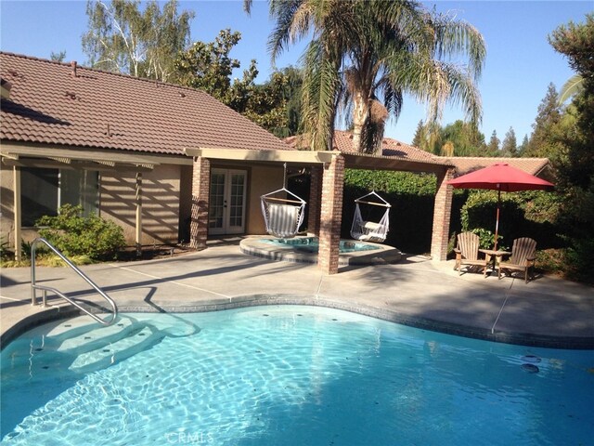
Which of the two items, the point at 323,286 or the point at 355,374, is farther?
the point at 323,286

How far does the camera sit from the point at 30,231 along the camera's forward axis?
12.3 m

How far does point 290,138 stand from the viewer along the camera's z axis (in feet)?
103

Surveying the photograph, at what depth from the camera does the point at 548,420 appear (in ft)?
20.1

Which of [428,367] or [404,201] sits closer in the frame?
[428,367]

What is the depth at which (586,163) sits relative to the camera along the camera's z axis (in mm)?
13031

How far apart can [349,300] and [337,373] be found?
2570 millimetres

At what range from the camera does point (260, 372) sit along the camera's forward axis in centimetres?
697

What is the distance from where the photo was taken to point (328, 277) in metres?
11.5

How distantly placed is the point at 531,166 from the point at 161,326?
26216 millimetres

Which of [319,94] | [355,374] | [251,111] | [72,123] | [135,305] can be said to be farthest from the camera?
[251,111]

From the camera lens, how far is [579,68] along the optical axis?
13.3m

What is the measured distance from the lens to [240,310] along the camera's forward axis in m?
9.26

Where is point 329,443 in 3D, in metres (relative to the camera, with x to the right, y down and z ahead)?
(0.35, 2.33, 5.26)

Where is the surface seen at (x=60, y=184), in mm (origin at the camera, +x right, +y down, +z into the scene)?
(-6202, -1011, 13055)

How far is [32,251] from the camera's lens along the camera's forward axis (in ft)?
25.3

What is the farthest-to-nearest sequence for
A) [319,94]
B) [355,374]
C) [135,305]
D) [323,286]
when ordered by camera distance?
1. [319,94]
2. [323,286]
3. [135,305]
4. [355,374]

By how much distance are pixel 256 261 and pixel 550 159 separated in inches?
347

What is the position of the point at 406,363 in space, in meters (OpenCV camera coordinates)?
(1.68, 2.15, 7.59)

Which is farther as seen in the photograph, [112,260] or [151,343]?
[112,260]

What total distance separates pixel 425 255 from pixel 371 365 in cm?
988

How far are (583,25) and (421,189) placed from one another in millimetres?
6971

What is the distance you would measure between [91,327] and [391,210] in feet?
41.0
